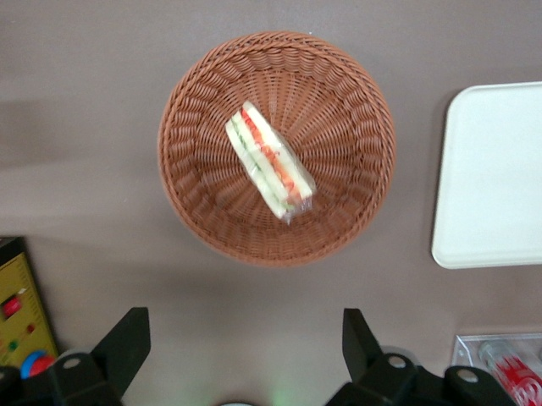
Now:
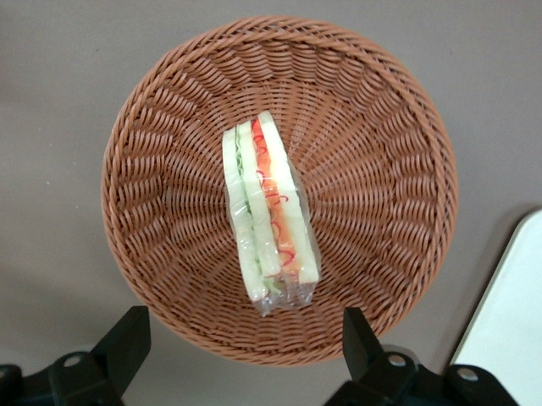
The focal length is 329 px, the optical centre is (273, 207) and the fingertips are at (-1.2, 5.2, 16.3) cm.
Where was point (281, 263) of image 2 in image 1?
[287, 191]
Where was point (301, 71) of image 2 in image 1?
[259, 64]
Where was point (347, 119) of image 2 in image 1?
[301, 84]
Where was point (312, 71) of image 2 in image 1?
[267, 62]
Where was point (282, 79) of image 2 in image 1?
[249, 73]
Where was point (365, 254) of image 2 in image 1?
[348, 169]
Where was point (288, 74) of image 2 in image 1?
[251, 69]
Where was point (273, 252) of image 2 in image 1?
[280, 187]
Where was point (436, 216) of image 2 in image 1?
[380, 128]
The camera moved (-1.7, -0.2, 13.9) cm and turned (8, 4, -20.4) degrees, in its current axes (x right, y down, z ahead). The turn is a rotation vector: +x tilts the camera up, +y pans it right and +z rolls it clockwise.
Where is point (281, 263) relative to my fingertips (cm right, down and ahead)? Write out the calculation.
In image 1: (287, 191)
Lens distortion: small
Without the rotation = (287, 191) rotated by (-8, -4, 20.4) degrees = (261, 238)
Parallax in y = 238 - 263 = -25 px
Pixels from centre = 238 - 207 = 31 px
Depth = (focal length × move down - pixels from centre × move ahead) / parallax = (329 × (-0.2) - 31 × 13.9) / (-25) = (-65.8 - 430.9) / (-25) = -496.7 / (-25) = 19.9 cm
Right of the camera = (x - centre x) × depth / focal length = (281 - 273) × 19.9 / 329 = 0.5 cm
Down from the camera = (y - centre y) × depth / focal length = (263 - 207) × 19.9 / 329 = 3.4 cm
Offset = (right, down, depth) - fingertips = (0.5, 3.4, 19.9) - (-1.2, 5.2, 16.3) = (1.7, -1.8, 3.6) cm
Between the fingers? no
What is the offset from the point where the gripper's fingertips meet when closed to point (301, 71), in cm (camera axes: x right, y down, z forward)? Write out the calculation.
In image 1: (259, 64)
Lens distortion: small
Without the rotation = (259, 64) rotated by (-8, -4, 20.4) degrees = (278, 115)
Parallax in y = 115 - 71 = 44 px
Pixels from centre = 115 - 207 = -92 px
Depth = (focal length × move down - pixels from centre × move ahead) / parallax = (329 × (-0.2) - (-92) × 13.9) / 44 = (-65.8 - (-1278.8)) / 44 = 1213 / 44 = 27.6 cm
Right of the camera = (x - centre x) × depth / focal length = (301 - 273) × 27.6 / 329 = 2.3 cm
Down from the camera = (y - centre y) × depth / focal length = (71 - 207) × 27.6 / 329 = -11.4 cm
Offset = (right, down, depth) - fingertips = (2.3, -11.4, 27.6) - (-1.2, 5.2, 16.3) = (3.5, -16.6, 11.3) cm
Between the fingers? no
